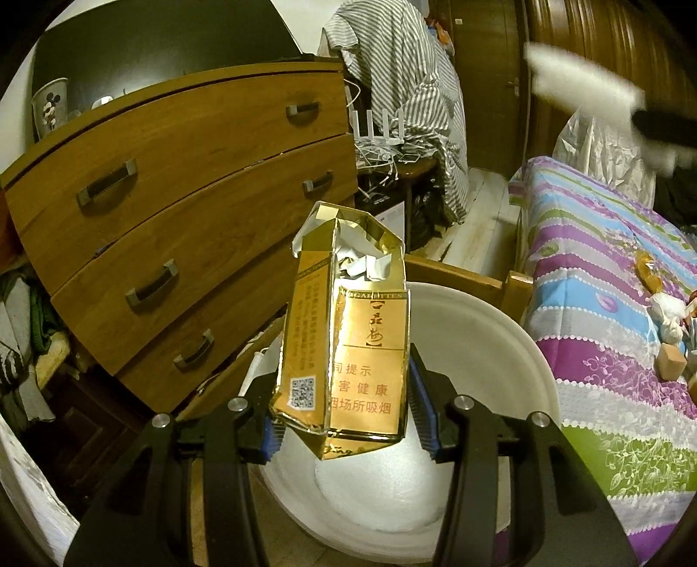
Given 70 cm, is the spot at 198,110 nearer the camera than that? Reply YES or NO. YES
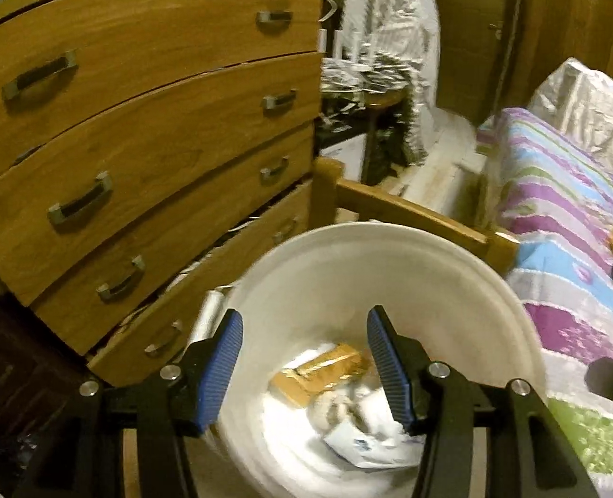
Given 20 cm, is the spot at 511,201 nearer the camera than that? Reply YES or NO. NO
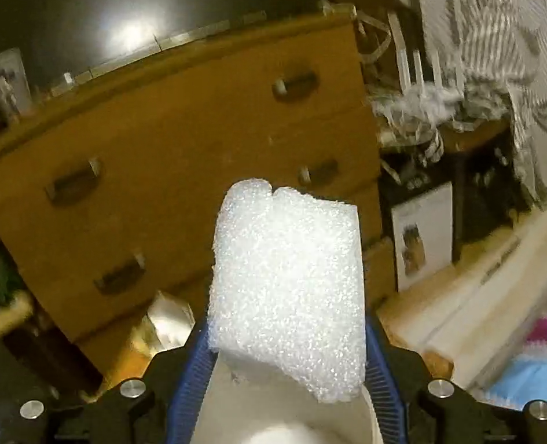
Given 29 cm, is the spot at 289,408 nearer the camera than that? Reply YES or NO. NO
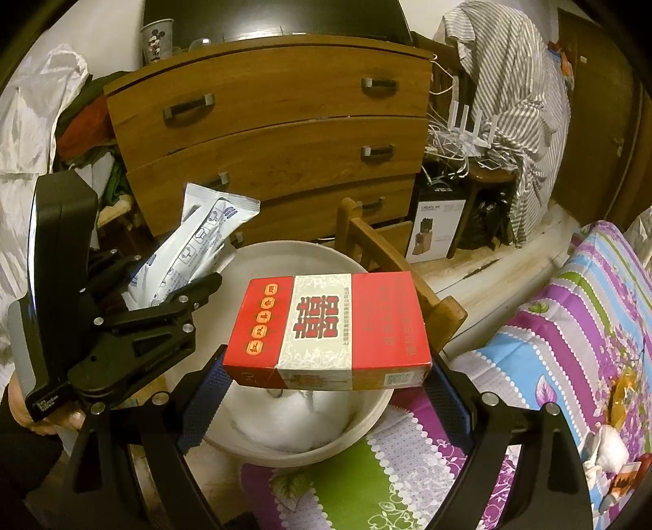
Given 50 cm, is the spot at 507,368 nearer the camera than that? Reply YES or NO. YES
